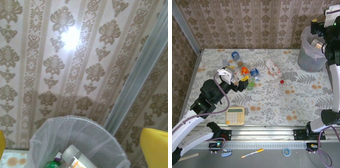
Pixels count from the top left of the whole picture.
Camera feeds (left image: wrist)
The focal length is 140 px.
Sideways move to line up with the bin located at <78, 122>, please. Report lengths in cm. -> 2.8cm right.
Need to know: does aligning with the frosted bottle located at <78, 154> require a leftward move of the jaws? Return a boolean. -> False
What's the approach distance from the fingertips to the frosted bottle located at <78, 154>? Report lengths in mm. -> 248mm.
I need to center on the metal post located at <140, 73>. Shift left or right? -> Right.
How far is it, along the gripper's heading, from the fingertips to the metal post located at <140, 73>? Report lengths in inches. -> 13.7in.
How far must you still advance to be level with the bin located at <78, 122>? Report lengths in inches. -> 11.8in.
